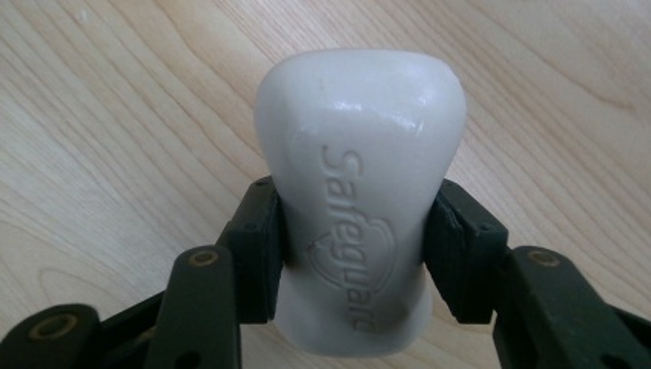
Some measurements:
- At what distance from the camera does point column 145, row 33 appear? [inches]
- 5.2 inches
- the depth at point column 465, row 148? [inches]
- 5.5 inches
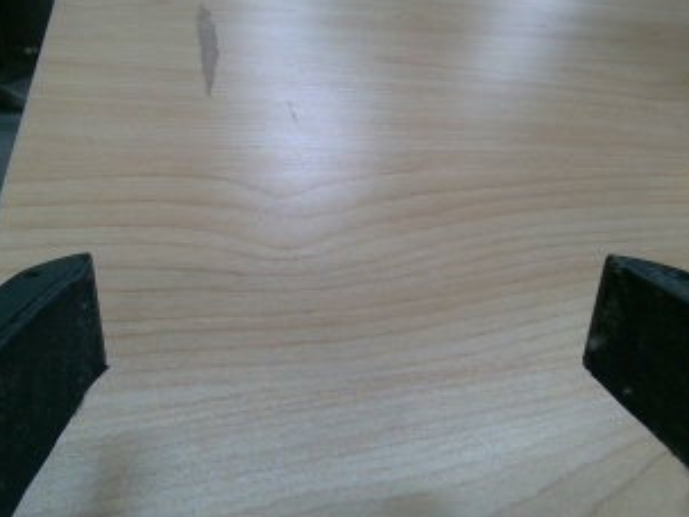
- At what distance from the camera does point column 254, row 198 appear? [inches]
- 7.9 inches
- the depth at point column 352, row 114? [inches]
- 10.0 inches
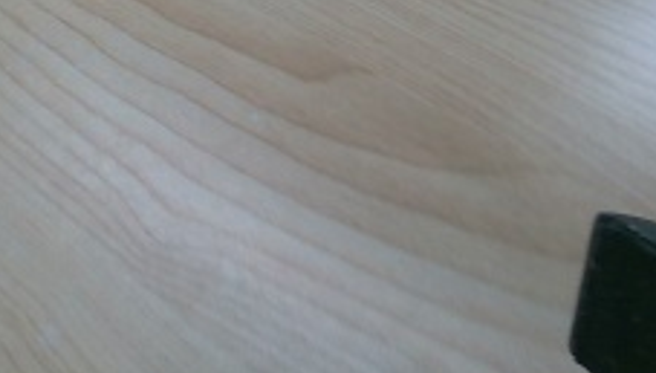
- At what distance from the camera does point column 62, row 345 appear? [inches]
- 5.2 inches
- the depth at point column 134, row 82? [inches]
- 6.8 inches
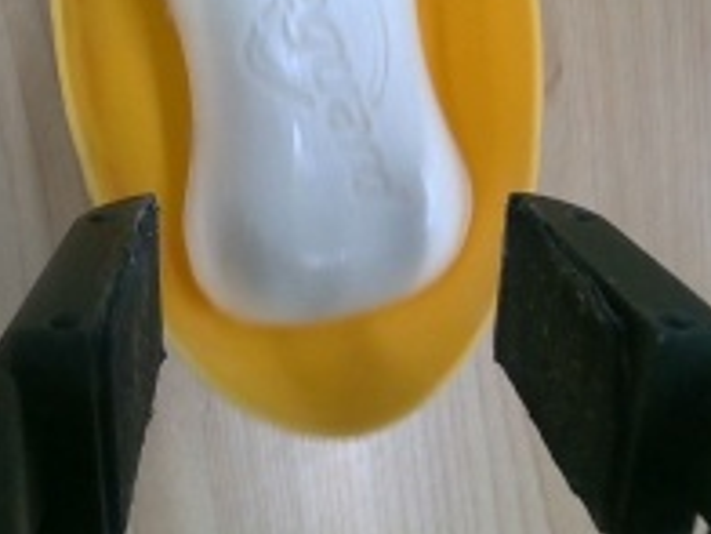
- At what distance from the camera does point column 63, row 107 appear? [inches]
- 6.4 inches
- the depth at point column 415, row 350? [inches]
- 5.4 inches
